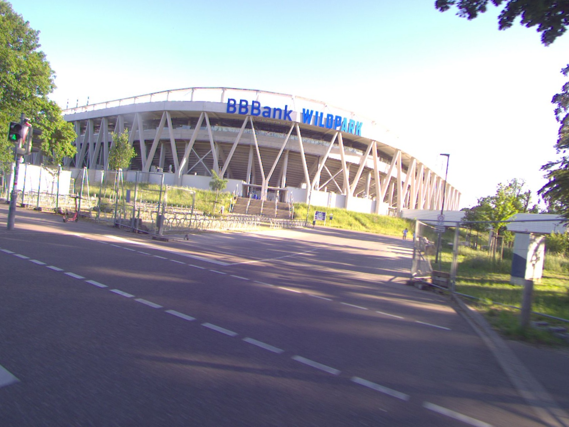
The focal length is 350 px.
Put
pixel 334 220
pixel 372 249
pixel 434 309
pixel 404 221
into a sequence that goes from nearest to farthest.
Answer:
pixel 434 309
pixel 372 249
pixel 334 220
pixel 404 221

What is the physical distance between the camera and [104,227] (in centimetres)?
1699

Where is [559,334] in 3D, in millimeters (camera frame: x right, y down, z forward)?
(4429, 1877, 5559)

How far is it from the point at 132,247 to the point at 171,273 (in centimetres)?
411

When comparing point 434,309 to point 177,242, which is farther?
point 177,242

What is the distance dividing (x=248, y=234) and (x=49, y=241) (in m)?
14.8

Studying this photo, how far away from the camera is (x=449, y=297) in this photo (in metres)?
9.55

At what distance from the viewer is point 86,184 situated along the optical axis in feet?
63.9

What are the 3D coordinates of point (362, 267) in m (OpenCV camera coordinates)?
(3.25, 2.17, 14.57)

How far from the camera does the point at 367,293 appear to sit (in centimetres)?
821

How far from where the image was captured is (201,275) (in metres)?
7.68

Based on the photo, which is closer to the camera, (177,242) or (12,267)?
(12,267)

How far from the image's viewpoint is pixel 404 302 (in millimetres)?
7757

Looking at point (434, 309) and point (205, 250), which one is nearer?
point (434, 309)

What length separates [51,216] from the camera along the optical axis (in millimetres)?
19329

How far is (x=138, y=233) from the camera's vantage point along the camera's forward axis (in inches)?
633

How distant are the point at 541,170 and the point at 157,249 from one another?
2186cm

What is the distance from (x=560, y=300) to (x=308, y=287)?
7.75m

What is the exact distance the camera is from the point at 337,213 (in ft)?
231

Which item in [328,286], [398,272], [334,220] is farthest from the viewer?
[334,220]

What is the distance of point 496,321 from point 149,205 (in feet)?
43.9

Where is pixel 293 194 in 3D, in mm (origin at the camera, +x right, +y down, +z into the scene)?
(2079, -4058, 77130)

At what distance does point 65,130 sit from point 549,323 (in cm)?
5980
